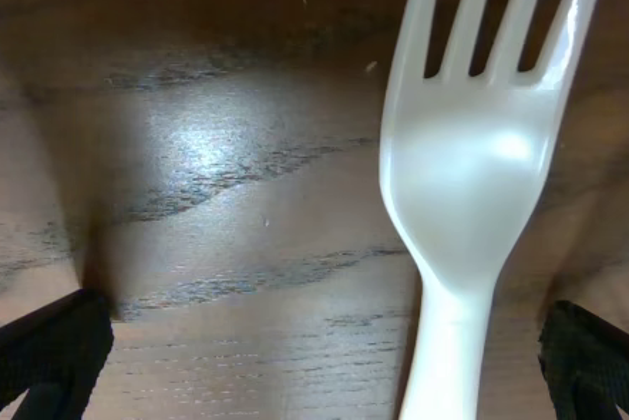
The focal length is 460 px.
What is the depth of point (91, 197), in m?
0.078
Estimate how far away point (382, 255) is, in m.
0.086
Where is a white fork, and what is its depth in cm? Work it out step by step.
Location: (470, 126)
Endpoints: (382, 126), (546, 173)
Size in pixels = √((546 − 382)² + (173 − 126)²) = 171 px
True size ≈ 2.8 cm
Depth = focal length × true size ÷ size in pixels = 460 × 2.8 ÷ 171 = 7.5 cm
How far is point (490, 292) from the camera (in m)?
0.088
